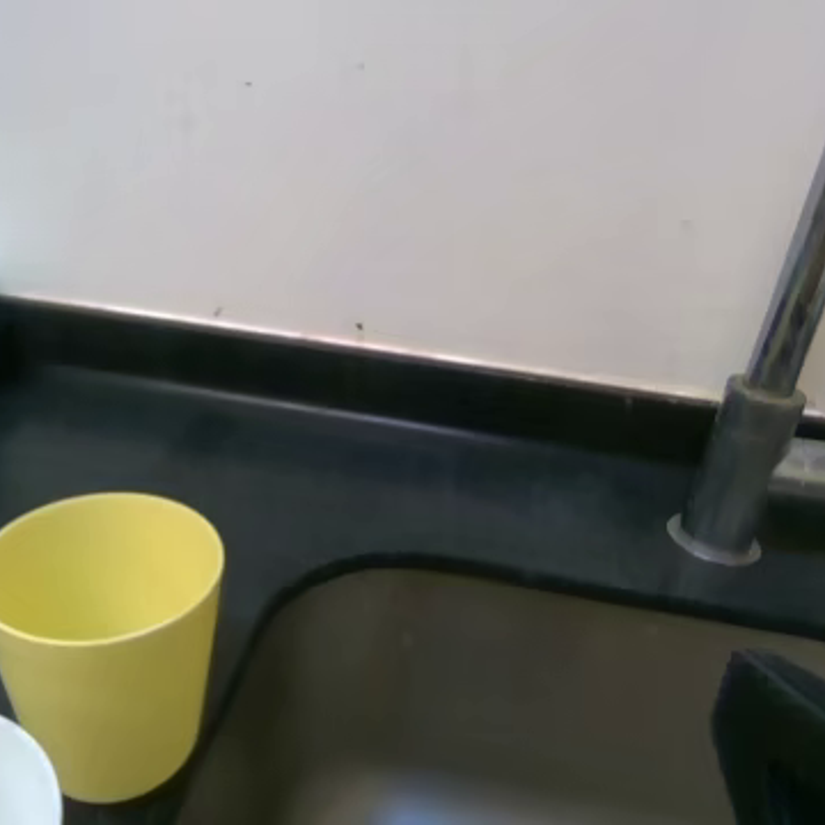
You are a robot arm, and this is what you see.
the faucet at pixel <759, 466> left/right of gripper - Right.
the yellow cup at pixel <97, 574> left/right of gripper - Left.
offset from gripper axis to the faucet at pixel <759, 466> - 19.6 cm right, 12.6 cm down.
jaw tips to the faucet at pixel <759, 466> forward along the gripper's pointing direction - 25.1 cm.
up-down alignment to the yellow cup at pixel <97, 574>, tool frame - 10.5 cm down.
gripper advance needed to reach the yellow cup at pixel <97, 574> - 13.8 cm.
